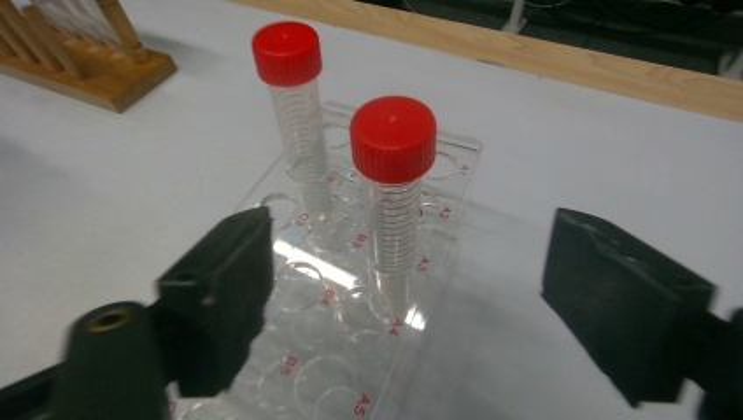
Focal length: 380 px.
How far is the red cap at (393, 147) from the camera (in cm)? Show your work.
True size ~ 2.1 cm
Edges: (393, 97), (393, 182)
Apparent size = 182 - 97 = 85 px
Depth = focal length * true size / apparent size = 380 * 2.1 / 85 = 9.4 cm
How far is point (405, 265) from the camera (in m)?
0.12
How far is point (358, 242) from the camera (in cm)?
13.8
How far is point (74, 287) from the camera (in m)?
0.21
